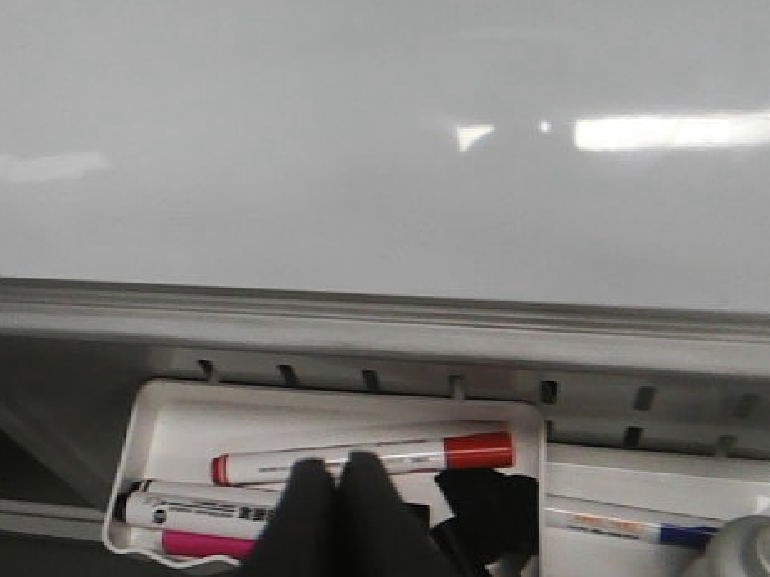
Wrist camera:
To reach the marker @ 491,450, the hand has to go right.
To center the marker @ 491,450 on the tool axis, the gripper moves 6.6 cm to the right and 12.1 cm down.
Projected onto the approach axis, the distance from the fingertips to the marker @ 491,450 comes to 21.6 cm.
